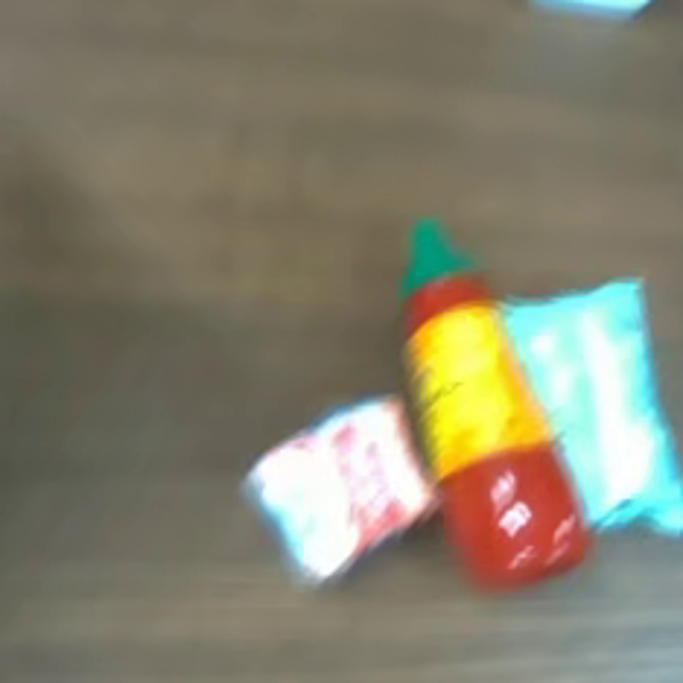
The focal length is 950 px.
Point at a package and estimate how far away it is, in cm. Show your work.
Position in the image: (582, 337)
Edges: (571, 295), (625, 522)
Apparent size = sqrt((625 - 571)^2 + (522 - 295)^2) = 233 px
Real size: about 11.2 cm
Distance from the camera = focal length * real size / apparent size = 950 * 11.2 / 233 = 45.7 cm
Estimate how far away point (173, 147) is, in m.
0.47
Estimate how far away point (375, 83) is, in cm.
52.6
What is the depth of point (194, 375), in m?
0.43
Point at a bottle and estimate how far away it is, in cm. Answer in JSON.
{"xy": [503, 485], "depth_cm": 39.3}
